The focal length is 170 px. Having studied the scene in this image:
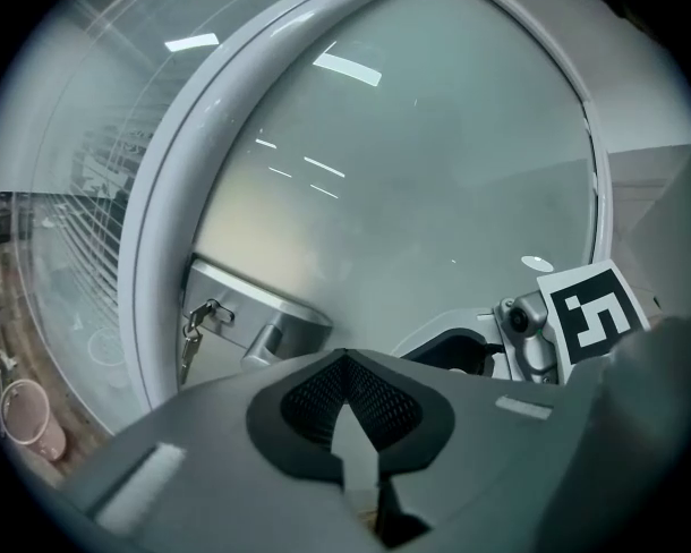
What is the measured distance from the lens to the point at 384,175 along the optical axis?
0.478 feet

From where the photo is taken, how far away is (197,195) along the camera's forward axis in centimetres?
11.5

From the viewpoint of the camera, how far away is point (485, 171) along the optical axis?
155 mm

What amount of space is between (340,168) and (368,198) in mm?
39

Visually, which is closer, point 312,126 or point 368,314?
point 312,126

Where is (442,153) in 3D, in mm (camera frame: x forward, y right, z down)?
(144, 106, -133)

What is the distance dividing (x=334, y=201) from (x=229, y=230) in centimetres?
10.5

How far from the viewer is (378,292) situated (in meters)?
0.18

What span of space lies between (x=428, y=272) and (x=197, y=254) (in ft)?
0.81

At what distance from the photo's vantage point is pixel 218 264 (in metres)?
0.15

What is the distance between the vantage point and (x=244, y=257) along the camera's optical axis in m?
0.15

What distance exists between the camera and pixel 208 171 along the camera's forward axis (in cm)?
11.2

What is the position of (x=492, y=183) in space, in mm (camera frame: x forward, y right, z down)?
(160, 190, -118)

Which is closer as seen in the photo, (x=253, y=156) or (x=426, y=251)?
(x=253, y=156)

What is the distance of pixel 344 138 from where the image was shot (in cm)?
13.2

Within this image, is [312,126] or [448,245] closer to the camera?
[312,126]

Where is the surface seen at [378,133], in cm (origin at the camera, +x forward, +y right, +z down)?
(13.3, 3.3, -14.0)

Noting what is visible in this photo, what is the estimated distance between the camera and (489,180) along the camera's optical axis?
15.9cm

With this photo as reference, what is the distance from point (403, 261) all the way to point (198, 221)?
0.21 meters

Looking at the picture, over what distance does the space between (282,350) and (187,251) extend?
5.65 inches

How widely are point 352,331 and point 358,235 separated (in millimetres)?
106
